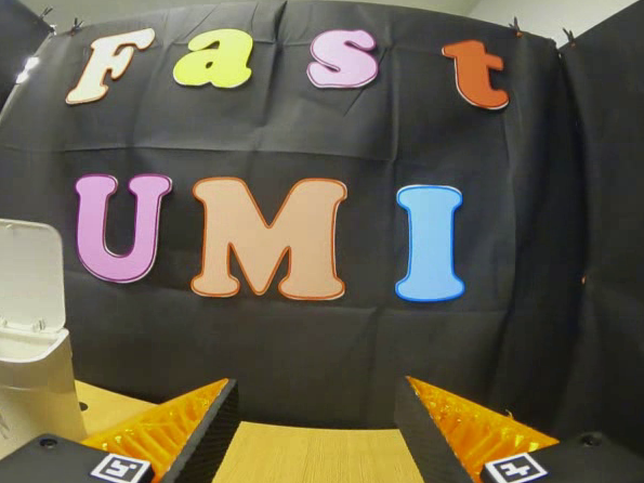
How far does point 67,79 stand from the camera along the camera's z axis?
2.762ft

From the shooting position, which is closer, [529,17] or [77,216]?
[77,216]

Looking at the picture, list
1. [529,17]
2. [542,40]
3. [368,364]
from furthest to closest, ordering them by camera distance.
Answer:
[529,17], [542,40], [368,364]

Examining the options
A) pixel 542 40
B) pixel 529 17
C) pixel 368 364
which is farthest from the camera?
pixel 529 17

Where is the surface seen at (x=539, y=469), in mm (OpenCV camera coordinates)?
(59, 68, 62)

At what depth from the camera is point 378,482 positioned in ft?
1.64

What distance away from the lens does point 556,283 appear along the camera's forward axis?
0.76m

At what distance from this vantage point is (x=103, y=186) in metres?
0.78

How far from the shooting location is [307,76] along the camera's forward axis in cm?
83.1

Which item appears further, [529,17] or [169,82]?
[529,17]

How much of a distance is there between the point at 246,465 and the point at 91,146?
0.96 meters

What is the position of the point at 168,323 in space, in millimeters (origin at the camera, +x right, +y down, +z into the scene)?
(-352, 209, 743)

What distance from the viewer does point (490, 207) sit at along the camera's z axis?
780mm

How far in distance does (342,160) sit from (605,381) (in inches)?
36.34

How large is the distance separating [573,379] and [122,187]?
1.32 metres

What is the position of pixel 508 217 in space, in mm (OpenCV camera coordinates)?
(447, -71, 773)

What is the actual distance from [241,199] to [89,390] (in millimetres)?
712

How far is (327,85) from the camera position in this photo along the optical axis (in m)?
0.82

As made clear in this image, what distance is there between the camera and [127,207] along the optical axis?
0.77m

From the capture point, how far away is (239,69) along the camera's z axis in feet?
2.73

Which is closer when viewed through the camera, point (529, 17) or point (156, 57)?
point (156, 57)

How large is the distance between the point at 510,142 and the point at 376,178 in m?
0.40

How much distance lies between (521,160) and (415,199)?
1.079 feet
